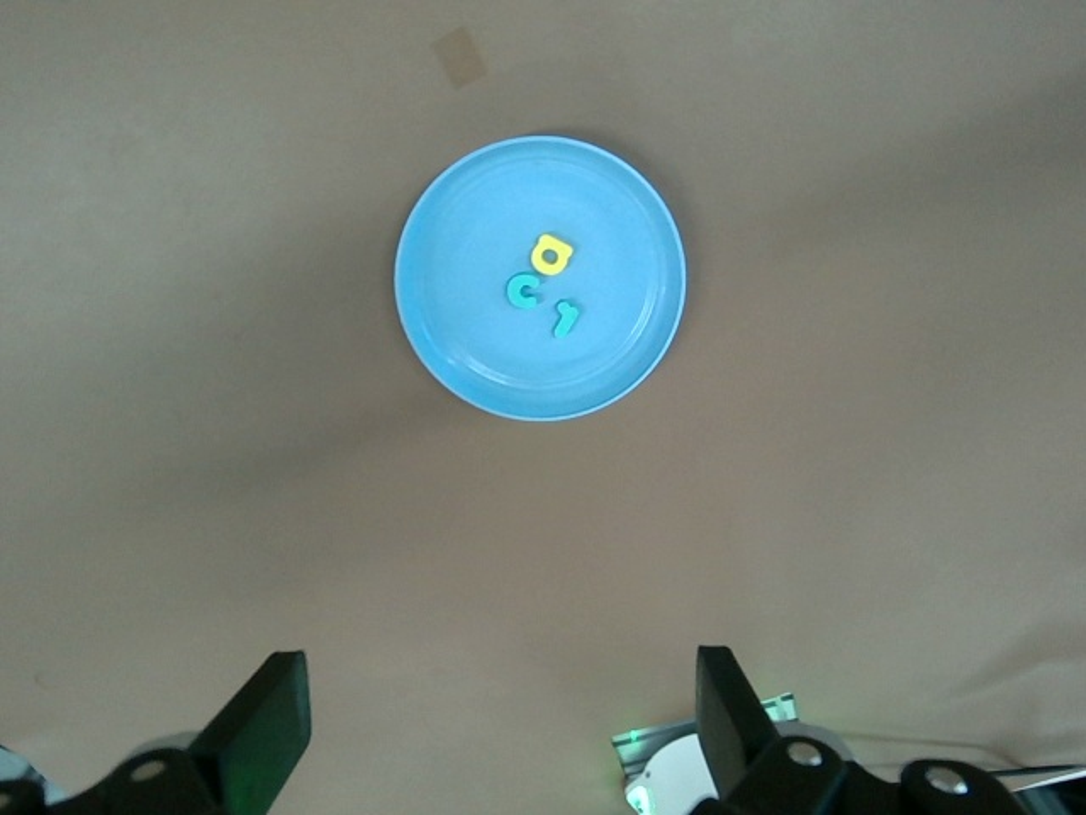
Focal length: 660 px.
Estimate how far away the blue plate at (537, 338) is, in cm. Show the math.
Actual span ≈ 19.6 cm
Opposite edges: (396, 278), (684, 278)
Span in the image = 684 - 396 = 288 px
Distance from the camera = focal length · actual span / span in the image = 660 · 19.6 / 288 = 44.9 cm
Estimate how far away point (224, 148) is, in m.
0.424
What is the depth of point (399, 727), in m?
0.675
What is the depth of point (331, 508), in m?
0.551
